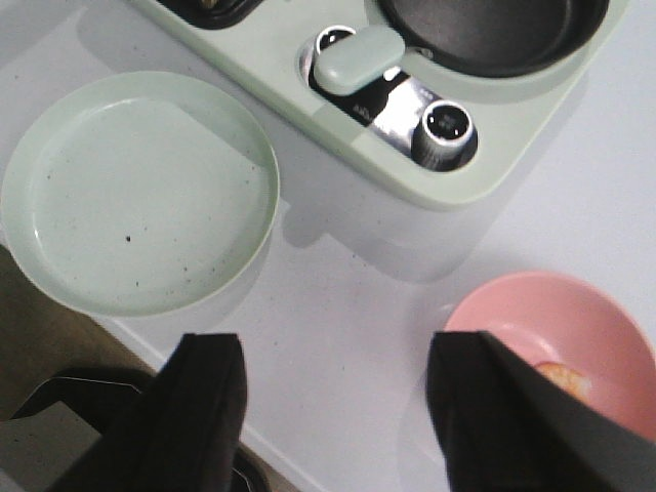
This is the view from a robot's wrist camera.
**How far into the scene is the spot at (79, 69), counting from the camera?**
It's 39.6 cm away.

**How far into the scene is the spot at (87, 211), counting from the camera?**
It's 35.7 cm away.

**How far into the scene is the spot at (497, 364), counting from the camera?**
It's 9.5 cm away.

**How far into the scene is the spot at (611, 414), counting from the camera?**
It's 31.5 cm away.

